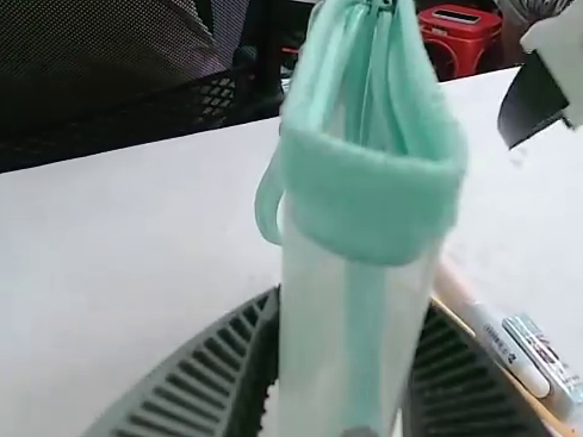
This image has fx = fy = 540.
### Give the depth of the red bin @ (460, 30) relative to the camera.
About 67.1 inches

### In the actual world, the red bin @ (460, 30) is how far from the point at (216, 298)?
About 64.3 inches

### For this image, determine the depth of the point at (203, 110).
About 30.3 inches

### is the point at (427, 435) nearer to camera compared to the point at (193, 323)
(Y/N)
Y

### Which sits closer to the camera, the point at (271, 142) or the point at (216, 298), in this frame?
The point at (216, 298)

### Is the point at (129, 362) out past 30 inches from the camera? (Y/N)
N

